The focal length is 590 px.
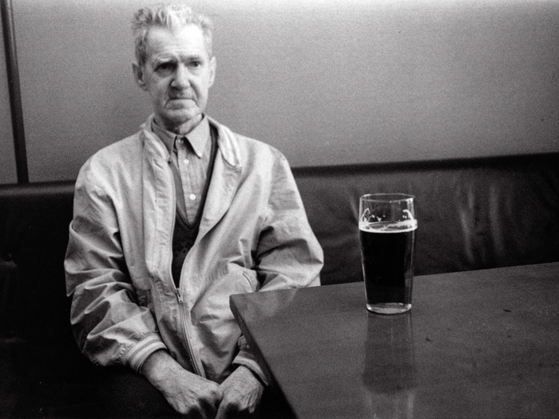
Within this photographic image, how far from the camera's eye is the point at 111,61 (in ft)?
5.88

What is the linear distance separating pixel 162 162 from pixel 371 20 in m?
0.93

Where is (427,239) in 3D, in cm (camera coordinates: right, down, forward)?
(44, 9, 178)

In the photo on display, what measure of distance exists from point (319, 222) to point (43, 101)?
899 mm

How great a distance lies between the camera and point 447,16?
2.02 m

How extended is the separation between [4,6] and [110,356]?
3.49 ft

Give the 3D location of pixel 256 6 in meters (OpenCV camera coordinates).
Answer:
(-0.07, -0.64, 1.87)

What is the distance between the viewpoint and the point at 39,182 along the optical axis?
63.8 inches

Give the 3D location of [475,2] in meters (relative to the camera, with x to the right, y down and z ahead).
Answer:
(0.67, -0.71, 2.04)

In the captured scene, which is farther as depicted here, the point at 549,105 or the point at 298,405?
the point at 549,105

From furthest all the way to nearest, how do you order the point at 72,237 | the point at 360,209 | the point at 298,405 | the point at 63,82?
the point at 63,82
the point at 72,237
the point at 360,209
the point at 298,405

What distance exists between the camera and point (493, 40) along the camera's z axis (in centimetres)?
209

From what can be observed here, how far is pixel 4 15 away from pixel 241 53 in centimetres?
70

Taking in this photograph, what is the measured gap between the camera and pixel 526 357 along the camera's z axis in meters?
0.73

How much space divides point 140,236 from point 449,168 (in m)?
0.96

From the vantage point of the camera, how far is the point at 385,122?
6.73ft

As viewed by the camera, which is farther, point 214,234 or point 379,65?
point 379,65

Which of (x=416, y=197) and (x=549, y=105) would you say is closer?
(x=416, y=197)

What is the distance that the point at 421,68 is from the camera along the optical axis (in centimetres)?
204

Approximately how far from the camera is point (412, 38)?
2.01 metres

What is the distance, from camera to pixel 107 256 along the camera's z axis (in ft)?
4.62

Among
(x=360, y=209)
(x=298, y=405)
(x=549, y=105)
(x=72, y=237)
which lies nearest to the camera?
(x=298, y=405)

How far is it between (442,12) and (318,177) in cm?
78
